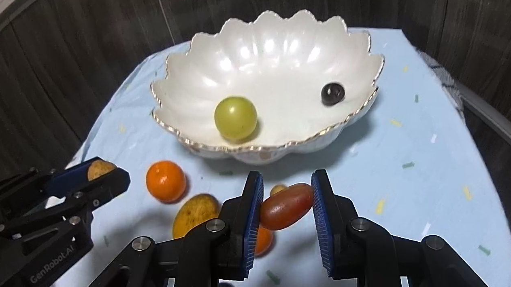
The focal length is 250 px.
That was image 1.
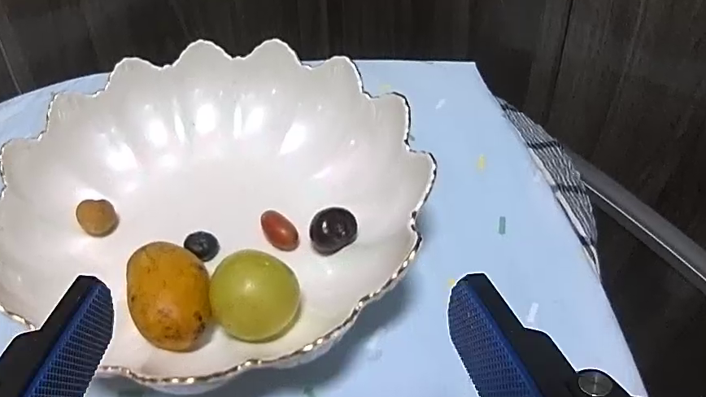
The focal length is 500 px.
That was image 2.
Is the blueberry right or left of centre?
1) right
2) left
2
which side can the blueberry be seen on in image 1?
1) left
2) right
2
